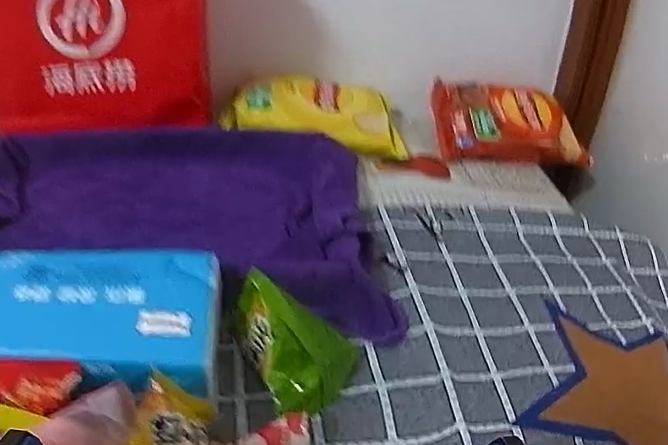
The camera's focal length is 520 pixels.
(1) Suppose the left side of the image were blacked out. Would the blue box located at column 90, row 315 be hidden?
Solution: yes
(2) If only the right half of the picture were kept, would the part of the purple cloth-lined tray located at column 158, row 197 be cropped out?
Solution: yes
